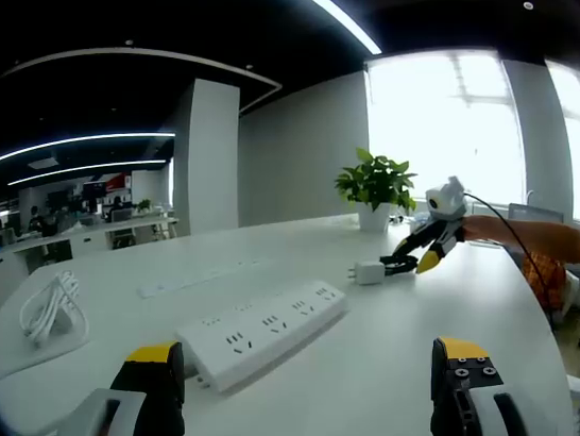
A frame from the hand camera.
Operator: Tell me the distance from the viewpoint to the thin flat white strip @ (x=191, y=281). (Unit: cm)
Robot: Approx. 40.2 centimeters.
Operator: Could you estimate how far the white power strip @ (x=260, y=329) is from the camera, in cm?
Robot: Approx. 19.8 centimeters.
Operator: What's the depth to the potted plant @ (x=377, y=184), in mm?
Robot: Approx. 881 millimeters.
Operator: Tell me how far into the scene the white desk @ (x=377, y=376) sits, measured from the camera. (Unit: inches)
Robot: Approx. 5.8 inches.
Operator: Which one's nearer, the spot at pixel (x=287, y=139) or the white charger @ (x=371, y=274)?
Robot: The white charger @ (x=371, y=274).
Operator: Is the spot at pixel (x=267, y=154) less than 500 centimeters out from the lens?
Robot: Yes.
